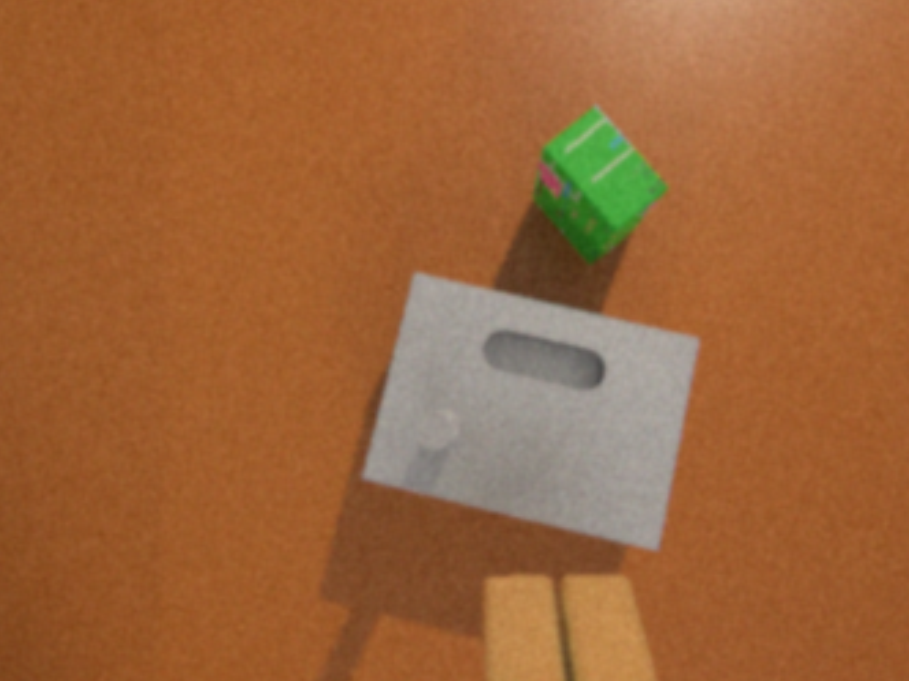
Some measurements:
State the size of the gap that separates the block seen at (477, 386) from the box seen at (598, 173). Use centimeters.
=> 2.2
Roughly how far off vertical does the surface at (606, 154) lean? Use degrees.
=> 90
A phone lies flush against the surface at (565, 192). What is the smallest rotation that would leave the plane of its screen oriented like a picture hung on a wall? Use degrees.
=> 1
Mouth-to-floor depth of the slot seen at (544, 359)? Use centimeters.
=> 1.7
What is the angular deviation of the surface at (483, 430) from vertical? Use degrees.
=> 90
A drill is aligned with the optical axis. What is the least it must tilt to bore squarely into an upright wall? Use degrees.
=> 85
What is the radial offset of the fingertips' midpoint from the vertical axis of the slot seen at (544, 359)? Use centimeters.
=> 4.8
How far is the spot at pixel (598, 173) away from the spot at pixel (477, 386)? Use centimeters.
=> 7.4
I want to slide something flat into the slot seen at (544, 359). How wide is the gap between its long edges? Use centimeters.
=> 1.3
